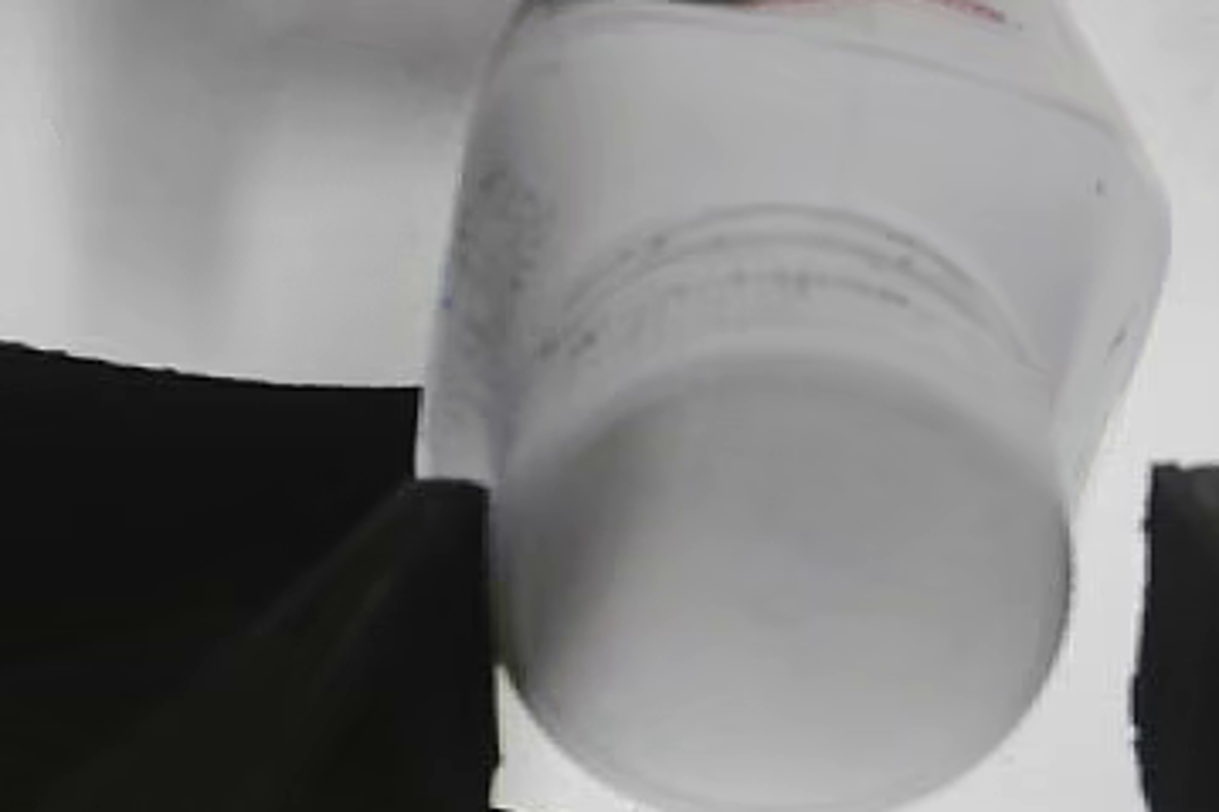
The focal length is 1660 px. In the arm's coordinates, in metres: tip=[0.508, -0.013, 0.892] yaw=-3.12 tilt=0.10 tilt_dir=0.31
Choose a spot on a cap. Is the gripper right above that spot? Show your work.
Cap: pixel (786, 586)
Spot straight below the gripper: (823, 597)
Offset right in the image: about -0.002 m
Offset up in the image: about 0.009 m
Image right, in the arm's axes = (cos(yaw), sin(yaw)) = (cos(-3.12), sin(-3.12)) = (-1.000, -0.022)
Image up, in the arm's axes = (-sin(yaw), cos(yaw)) = (0.022, -1.000)
Move = offset right * image right + offset up * image up = -0.002 * (-1.000, -0.022) + 0.009 * (0.022, -1.000) = (0.002, -0.009) m
Goal = tip + move = (0.508, -0.013) + (0.002, -0.009) = (0.510, -0.022) m
Distance to move = sqrt(0.002^2 + (-0.009)^2) = 0.009 m
Lined up (within 0.02 m)? 0.009 < 0.02, so yes
